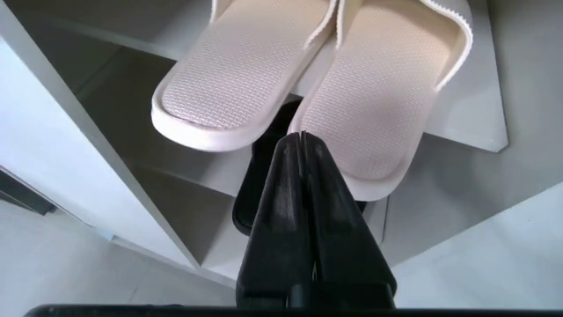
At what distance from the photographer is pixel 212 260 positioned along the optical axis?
23.65 inches

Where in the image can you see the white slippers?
(263, 71)
